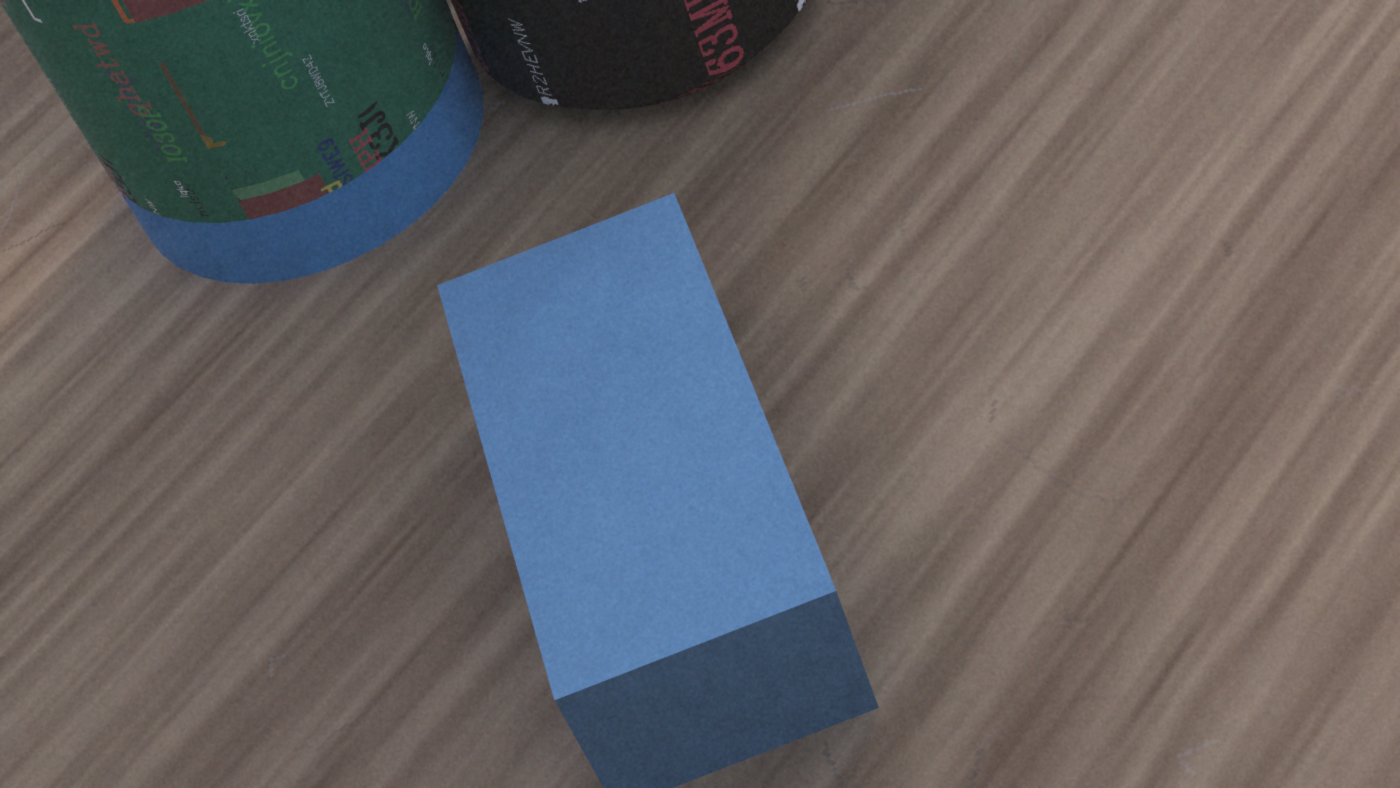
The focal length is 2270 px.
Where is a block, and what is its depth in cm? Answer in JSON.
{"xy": [649, 505], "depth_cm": 29.4}
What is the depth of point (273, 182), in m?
0.364
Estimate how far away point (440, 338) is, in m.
0.362
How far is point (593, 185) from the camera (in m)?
0.376
